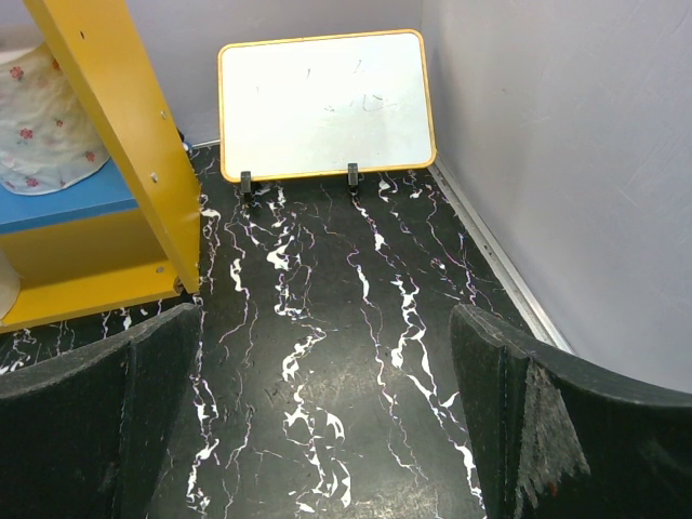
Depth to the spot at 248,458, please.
Approximately 0.37 metres.
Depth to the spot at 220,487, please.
Approximately 0.35 metres.
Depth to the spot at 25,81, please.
Approximately 0.34 metres.
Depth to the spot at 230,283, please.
Approximately 0.50 metres.
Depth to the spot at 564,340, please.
Approximately 0.44 metres.
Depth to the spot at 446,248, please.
Approximately 0.51 metres.
